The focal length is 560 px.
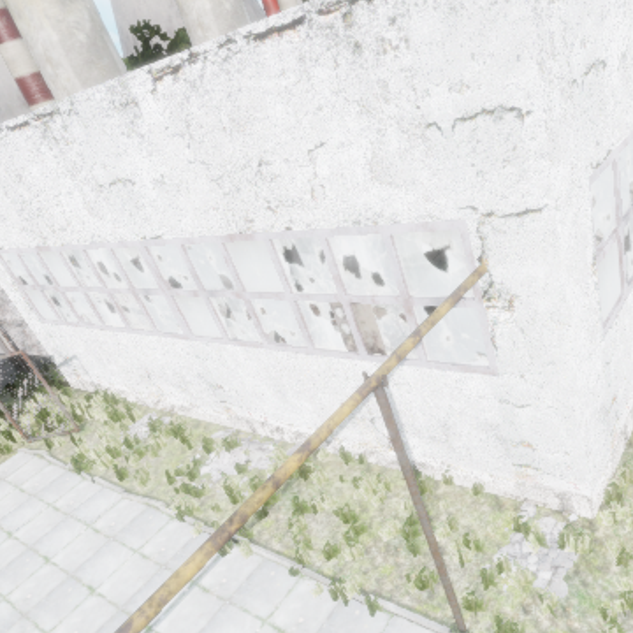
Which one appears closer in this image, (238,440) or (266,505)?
(266,505)

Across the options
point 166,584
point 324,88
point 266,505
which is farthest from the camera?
point 266,505

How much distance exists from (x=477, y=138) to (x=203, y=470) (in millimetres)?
10105

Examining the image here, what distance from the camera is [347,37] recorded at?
7.13m

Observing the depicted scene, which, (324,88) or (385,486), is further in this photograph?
(385,486)

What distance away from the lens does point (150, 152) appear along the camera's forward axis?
10883mm

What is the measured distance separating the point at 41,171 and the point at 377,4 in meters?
9.80

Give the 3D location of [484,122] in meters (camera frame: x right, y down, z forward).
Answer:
(1.94, -2.19, 6.47)

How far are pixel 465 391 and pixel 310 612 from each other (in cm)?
442

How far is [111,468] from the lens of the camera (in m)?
15.2

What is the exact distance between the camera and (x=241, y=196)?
988 cm

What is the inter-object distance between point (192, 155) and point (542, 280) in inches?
246

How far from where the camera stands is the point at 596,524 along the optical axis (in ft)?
27.0

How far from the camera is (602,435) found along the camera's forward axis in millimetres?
8351

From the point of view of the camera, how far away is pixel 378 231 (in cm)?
836

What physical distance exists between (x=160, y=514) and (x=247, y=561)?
3116mm

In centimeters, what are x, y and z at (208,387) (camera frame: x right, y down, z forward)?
(-262, 185, 1455)

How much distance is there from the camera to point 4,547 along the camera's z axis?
13710 mm

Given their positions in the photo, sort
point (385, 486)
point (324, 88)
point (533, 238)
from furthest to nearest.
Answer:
point (385, 486), point (324, 88), point (533, 238)

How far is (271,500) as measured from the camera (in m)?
11.5

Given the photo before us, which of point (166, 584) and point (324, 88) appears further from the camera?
point (324, 88)

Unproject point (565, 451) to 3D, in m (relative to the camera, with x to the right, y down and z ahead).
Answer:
(3.83, 2.07, 8.04)

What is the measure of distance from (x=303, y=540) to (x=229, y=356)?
468 centimetres
